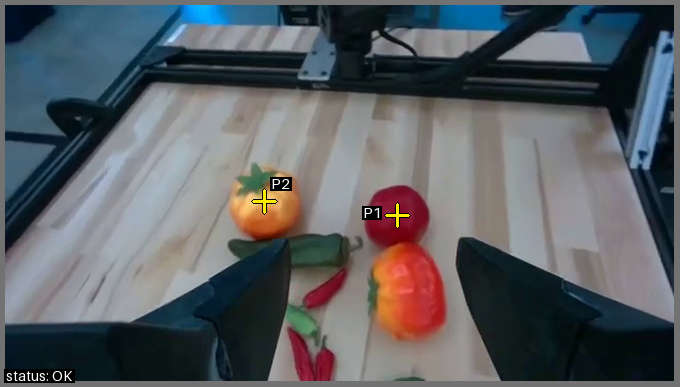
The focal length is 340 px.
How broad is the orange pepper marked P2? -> Around 7.6 cm.
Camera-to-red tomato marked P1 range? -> Around 33.0 cm.
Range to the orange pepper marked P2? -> Around 34.5 cm.
